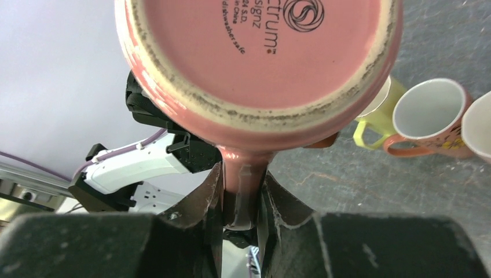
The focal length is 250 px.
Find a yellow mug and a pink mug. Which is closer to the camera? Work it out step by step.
Yellow mug: at (374, 119), depth ≈ 37.3 cm
Pink mug: at (261, 72), depth ≈ 6.6 cm
Compare the depths: 6.6 < 37.3
Closer to the camera: pink mug
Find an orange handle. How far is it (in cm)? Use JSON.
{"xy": [399, 153], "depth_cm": 36.5}
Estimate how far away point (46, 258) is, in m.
0.03
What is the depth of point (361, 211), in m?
0.44
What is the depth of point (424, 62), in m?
0.45
